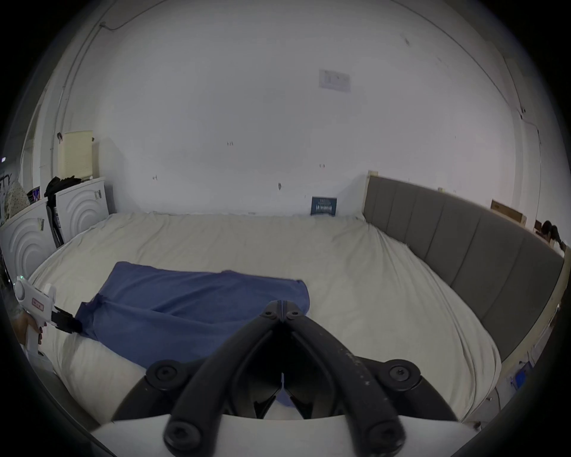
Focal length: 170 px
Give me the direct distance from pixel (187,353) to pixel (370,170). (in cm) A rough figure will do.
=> 133 cm
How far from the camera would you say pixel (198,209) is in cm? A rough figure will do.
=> 113 cm
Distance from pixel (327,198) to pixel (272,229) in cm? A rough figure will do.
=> 52 cm
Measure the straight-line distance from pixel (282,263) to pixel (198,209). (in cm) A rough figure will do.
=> 89 cm
